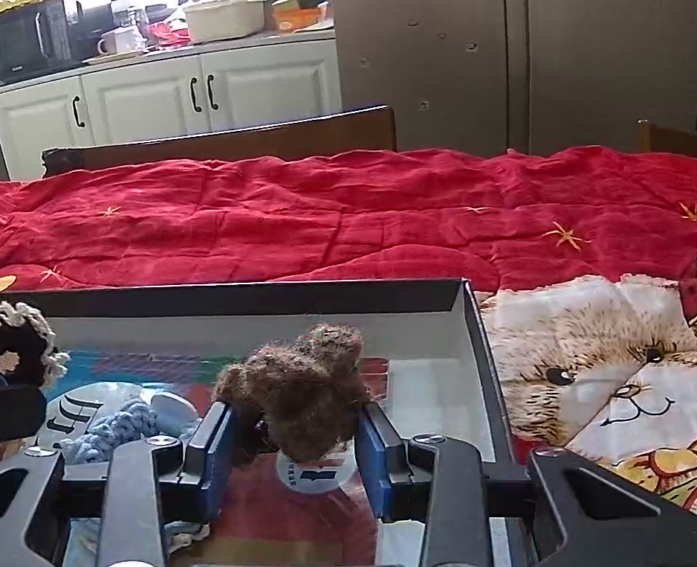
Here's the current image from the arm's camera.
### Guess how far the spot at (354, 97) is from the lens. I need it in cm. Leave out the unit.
125.8

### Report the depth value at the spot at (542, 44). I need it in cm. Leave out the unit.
113.5

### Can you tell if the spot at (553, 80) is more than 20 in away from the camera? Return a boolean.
True

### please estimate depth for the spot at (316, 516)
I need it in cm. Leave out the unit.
17.1

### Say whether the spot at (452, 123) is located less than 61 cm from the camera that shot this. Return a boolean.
False

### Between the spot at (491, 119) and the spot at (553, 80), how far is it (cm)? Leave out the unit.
18.1

